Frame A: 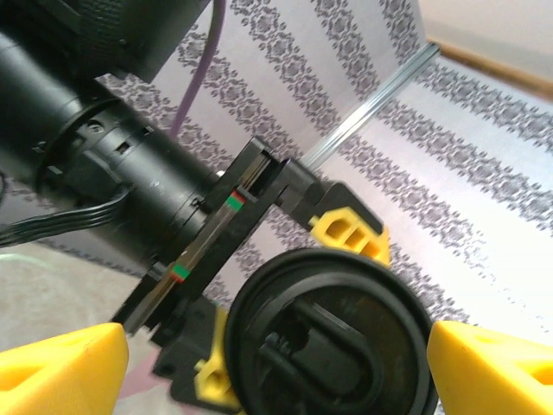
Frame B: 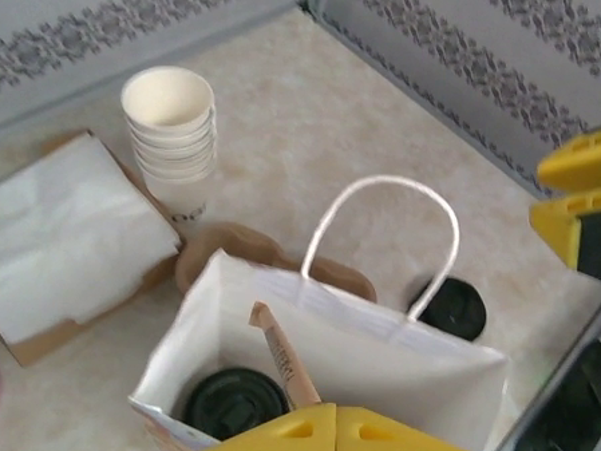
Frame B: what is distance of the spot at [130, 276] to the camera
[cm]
57.3
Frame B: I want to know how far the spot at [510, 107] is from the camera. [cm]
82.9
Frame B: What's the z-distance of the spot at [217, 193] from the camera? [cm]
71.4
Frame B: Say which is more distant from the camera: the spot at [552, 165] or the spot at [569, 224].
spot at [552, 165]
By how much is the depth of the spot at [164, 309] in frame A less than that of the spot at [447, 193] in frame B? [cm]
61.7
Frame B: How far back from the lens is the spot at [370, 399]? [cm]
47.9
